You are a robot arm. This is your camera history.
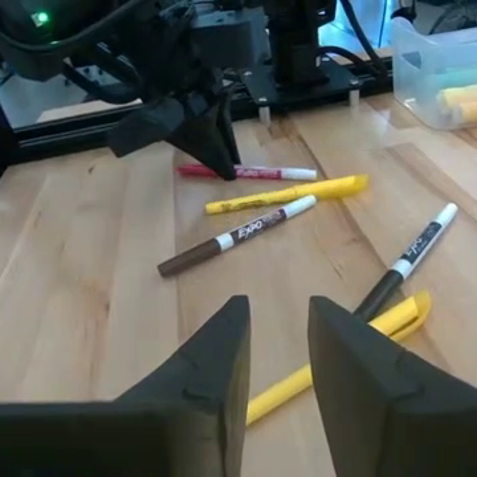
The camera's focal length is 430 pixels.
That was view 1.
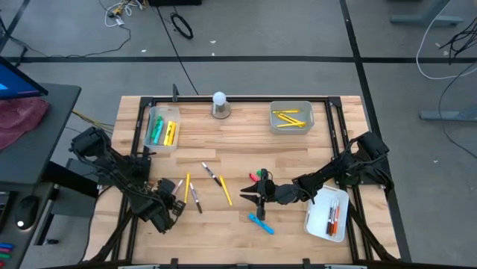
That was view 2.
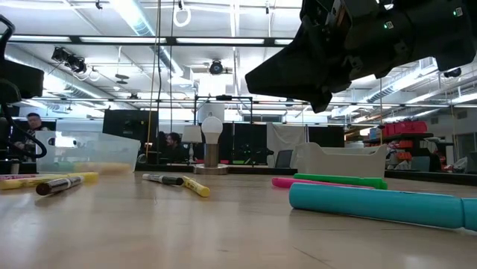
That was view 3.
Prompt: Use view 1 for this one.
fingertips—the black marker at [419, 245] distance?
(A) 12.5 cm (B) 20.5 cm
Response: (B) 20.5 cm

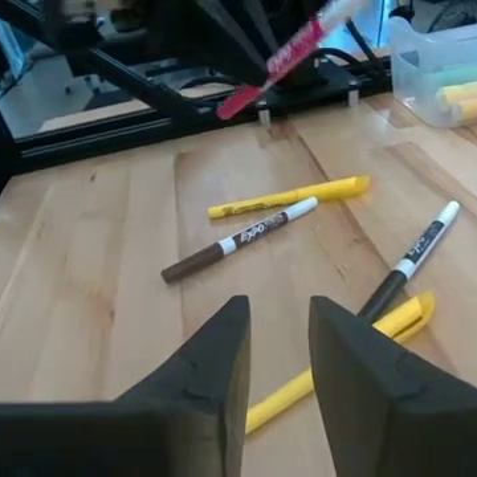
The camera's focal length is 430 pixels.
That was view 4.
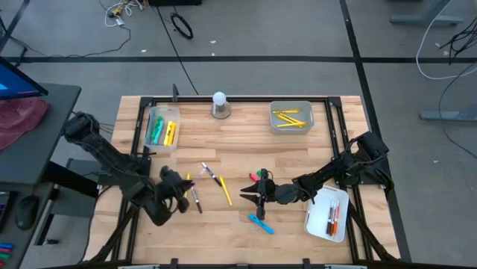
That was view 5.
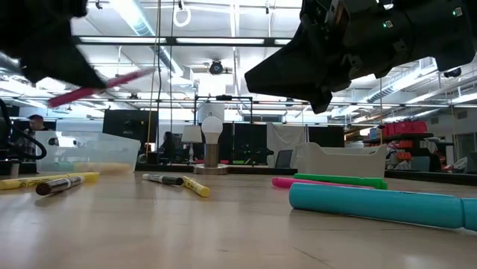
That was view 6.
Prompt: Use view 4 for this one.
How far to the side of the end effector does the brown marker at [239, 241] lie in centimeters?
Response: Left: 1.3 cm

